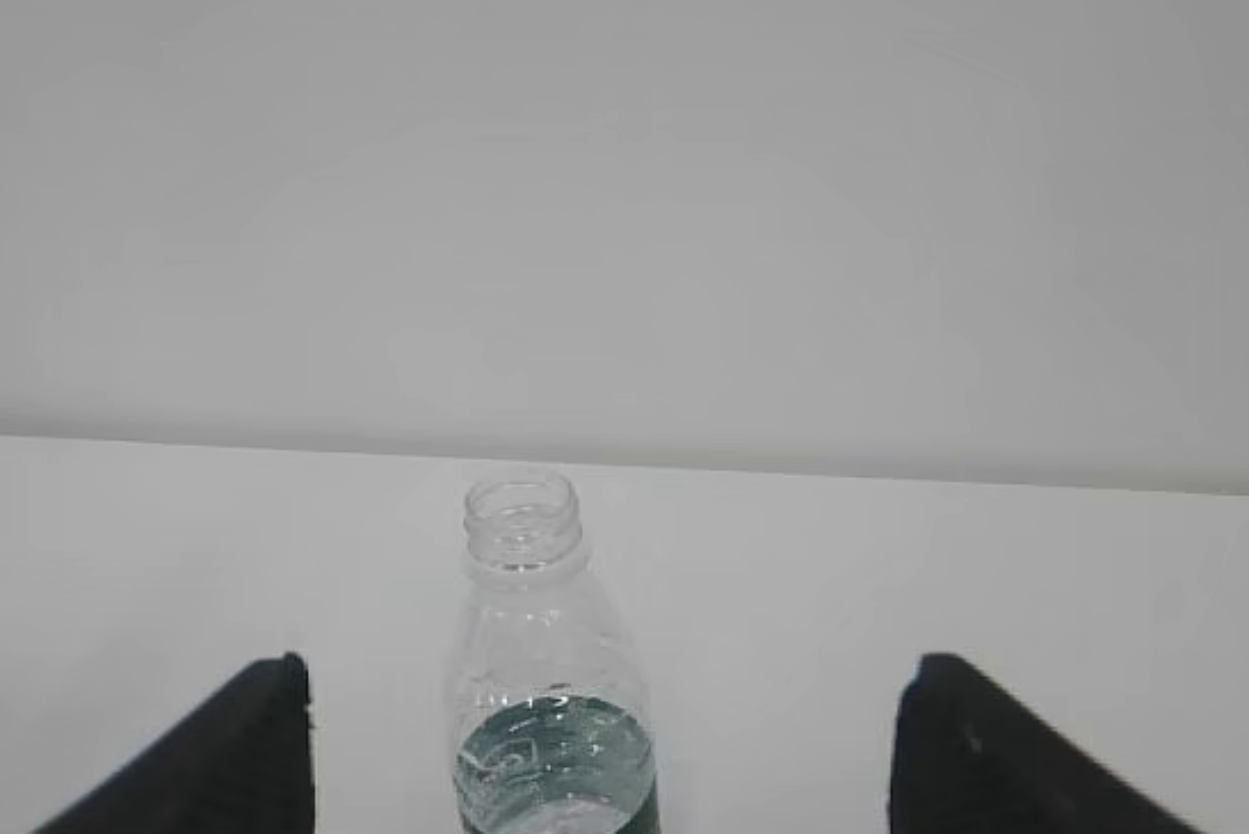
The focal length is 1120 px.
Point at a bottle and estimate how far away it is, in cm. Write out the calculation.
Location: (555, 752)
Endpoints: (453, 746), (649, 726)
Apparent span = sqrt((649 - 453)**2 + (746 - 726)**2) = 197 px
Physical span ~ 5.5 cm
Distance = focal length * physical span / apparent span = 1120 * 5.5 / 197 = 31.3 cm
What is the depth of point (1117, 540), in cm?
54.0
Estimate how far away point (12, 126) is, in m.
0.596
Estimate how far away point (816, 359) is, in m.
0.586
